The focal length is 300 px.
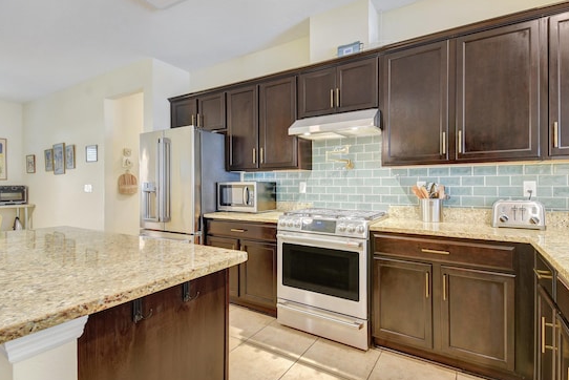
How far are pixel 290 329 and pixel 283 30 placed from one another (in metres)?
2.88

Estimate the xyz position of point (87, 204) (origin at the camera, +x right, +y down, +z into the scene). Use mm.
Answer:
(-2936, 208, 4448)

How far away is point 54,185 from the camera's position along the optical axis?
5.09 metres

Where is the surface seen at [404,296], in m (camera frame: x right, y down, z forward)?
(0.84, 0.74, 2.13)

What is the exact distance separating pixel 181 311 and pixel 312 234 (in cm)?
143

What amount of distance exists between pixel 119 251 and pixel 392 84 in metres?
2.23

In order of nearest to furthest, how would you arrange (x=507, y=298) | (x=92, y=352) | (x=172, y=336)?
(x=92, y=352)
(x=172, y=336)
(x=507, y=298)

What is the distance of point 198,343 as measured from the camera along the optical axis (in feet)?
3.95

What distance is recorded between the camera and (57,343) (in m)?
0.75

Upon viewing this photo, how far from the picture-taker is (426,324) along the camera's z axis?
2.06 meters

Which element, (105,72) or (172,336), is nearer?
(172,336)

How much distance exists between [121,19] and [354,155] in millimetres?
2587

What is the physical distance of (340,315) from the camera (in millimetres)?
2313

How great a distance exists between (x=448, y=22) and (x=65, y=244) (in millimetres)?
3112

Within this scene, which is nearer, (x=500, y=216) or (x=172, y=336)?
(x=172, y=336)

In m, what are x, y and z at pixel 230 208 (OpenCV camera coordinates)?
(-0.58, 0.19, 3.23)

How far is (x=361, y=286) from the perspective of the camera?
2227mm

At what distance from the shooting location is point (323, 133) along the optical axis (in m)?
2.72

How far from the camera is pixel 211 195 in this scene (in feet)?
10.7

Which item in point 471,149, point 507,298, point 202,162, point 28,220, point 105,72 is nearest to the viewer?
point 507,298

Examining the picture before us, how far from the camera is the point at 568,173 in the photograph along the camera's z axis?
2096mm

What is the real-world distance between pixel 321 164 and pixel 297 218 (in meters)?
0.83

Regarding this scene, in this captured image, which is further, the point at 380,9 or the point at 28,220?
the point at 28,220
